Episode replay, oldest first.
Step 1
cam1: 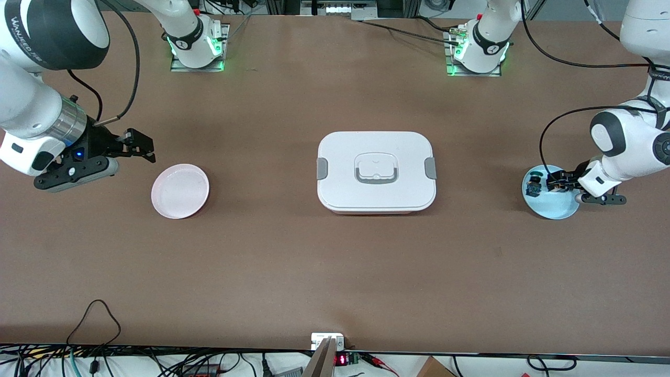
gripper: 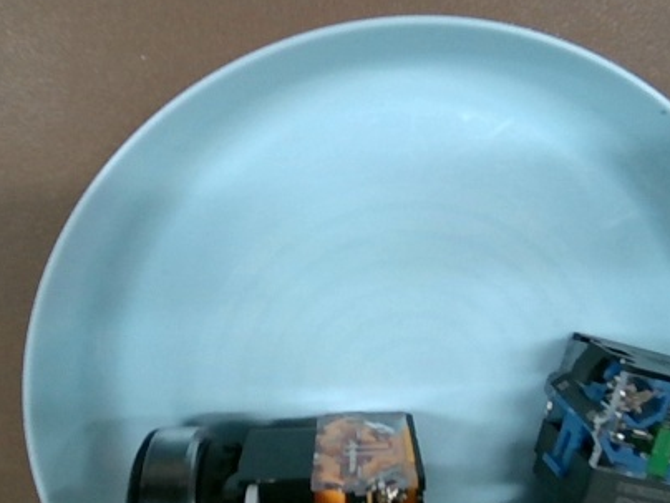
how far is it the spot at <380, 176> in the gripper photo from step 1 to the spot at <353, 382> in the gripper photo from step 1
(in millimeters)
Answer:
roughly 54 millimeters
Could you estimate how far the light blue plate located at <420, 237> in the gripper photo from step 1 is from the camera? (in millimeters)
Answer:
162 millimeters, roughly.
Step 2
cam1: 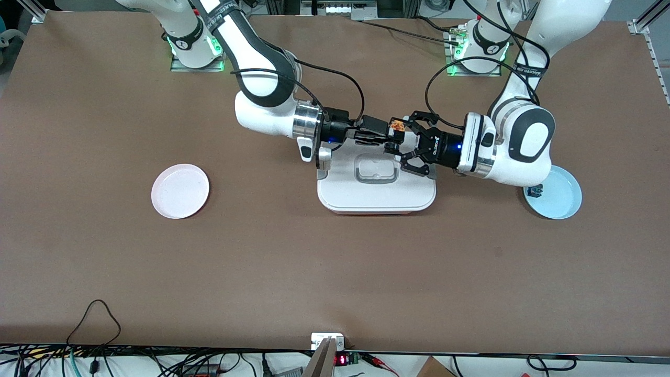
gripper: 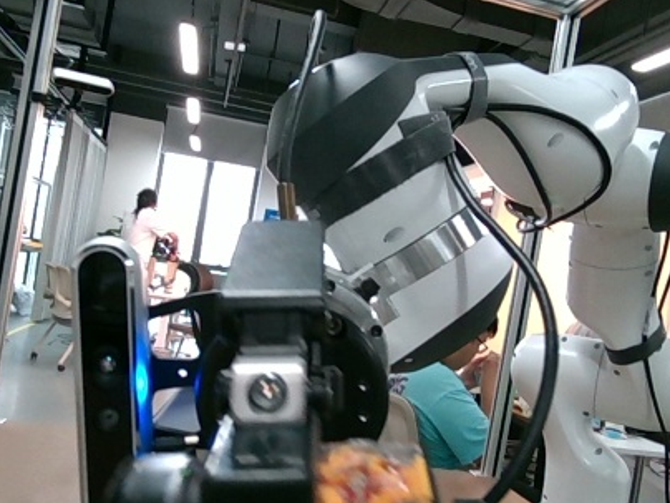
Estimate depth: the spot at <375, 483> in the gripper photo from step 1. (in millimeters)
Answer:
It's roughly 137 millimeters from the lens.
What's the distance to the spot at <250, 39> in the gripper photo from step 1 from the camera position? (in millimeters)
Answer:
I'd estimate 155 millimeters.
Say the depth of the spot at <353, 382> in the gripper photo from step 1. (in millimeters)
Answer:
Depth: 168 millimeters.
